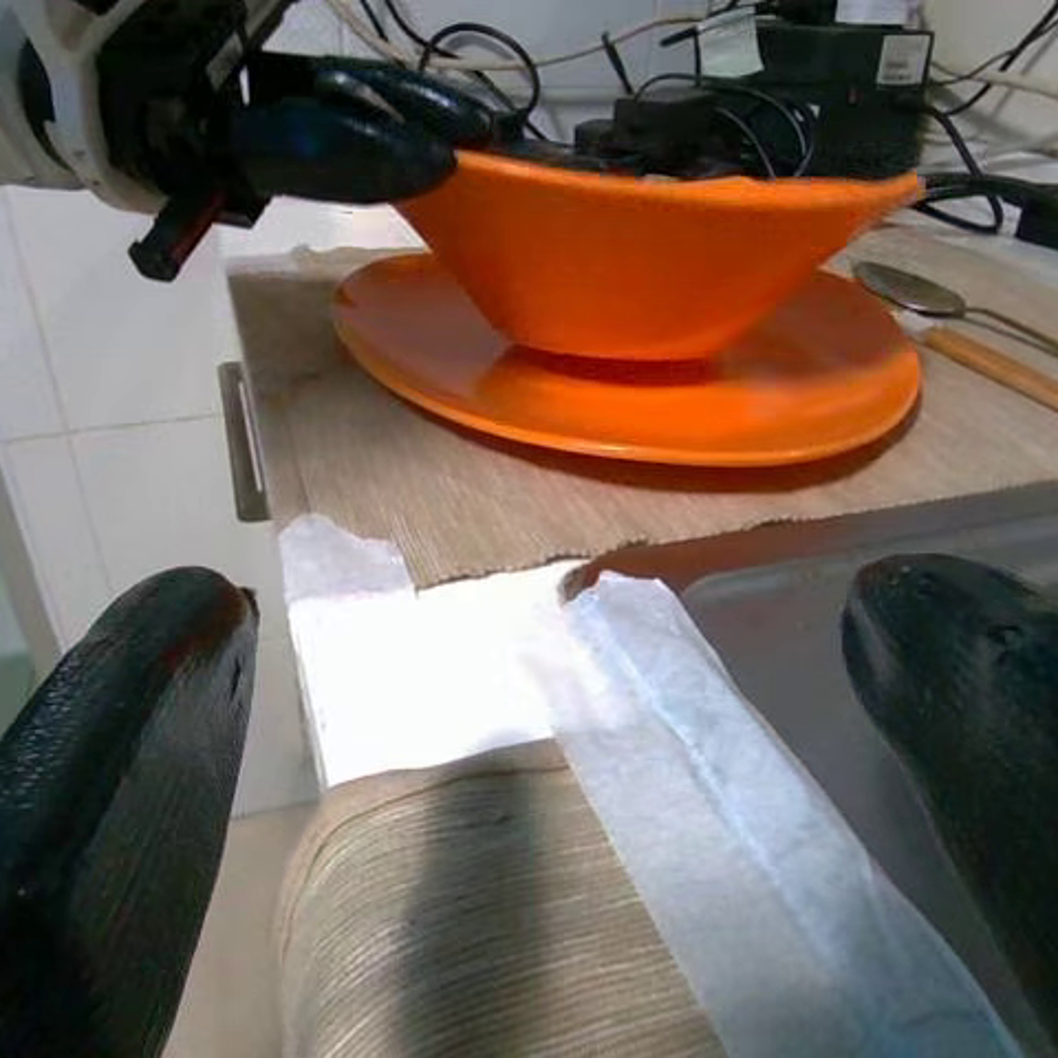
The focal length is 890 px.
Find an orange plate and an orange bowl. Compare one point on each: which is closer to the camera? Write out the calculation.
Orange plate: pixel (818, 380), depth ≈ 31.7 cm
Orange bowl: pixel (578, 263), depth ≈ 26.2 cm
Compare the depths: 26.2 < 31.7
Answer: orange bowl
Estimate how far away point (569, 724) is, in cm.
16.6
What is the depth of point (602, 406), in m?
0.292
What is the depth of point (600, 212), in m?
0.244
